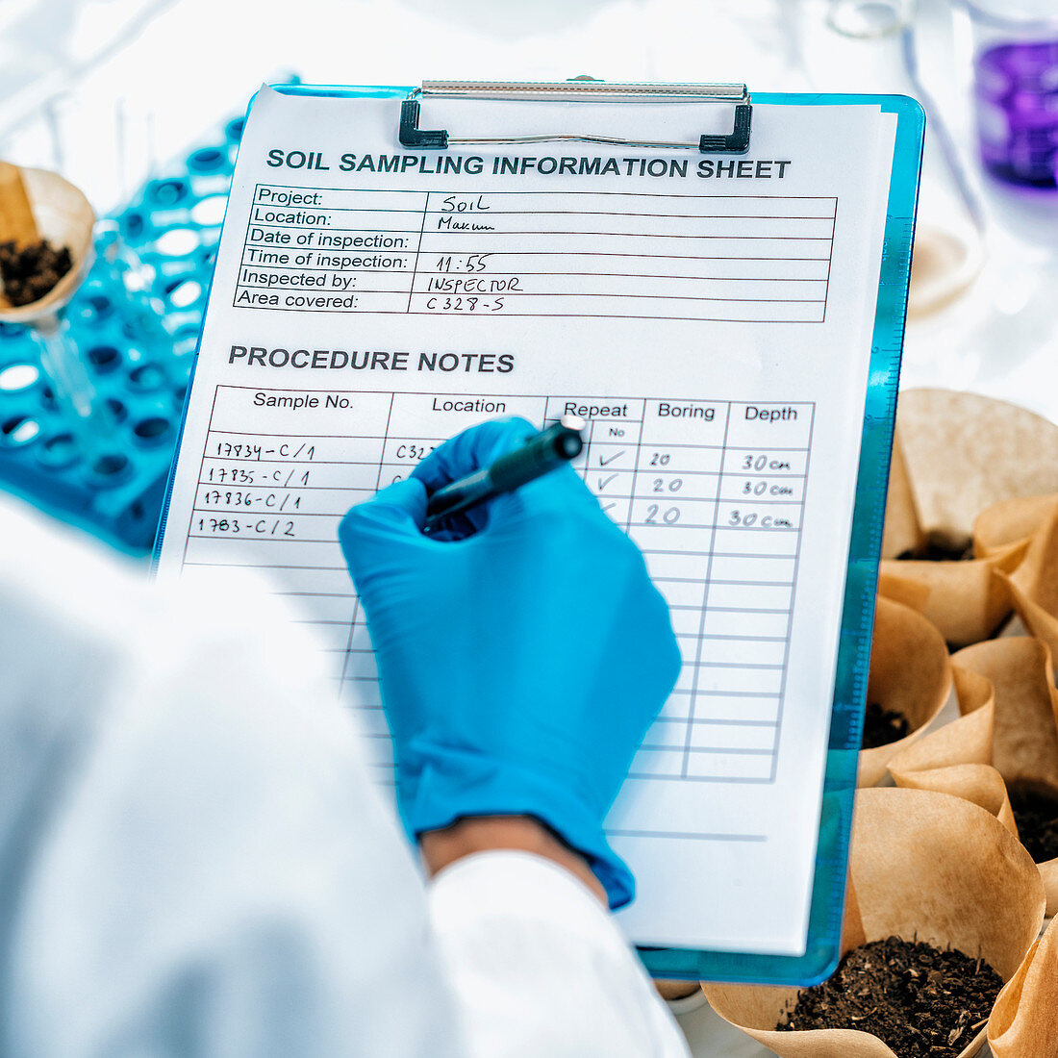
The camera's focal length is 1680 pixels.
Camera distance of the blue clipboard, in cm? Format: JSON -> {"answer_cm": 54.3}
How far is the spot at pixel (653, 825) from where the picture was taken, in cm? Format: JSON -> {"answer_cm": 52.5}
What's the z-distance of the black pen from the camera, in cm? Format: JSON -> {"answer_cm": 50.3}
